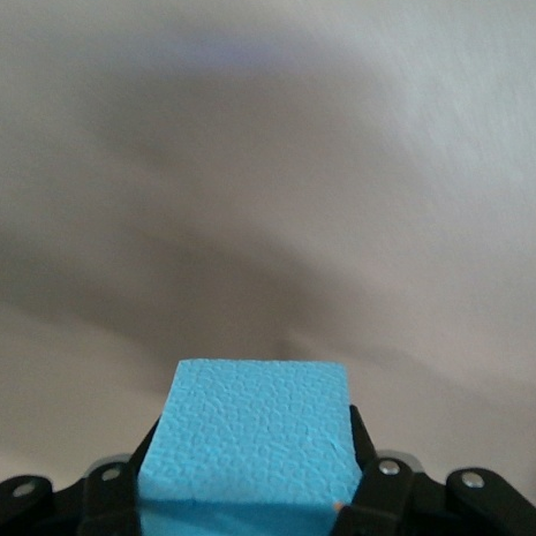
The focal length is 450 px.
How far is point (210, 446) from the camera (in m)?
0.12
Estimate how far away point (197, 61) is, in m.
0.16
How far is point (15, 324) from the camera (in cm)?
21.3
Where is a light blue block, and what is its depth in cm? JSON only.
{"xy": [250, 455], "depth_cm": 11.8}
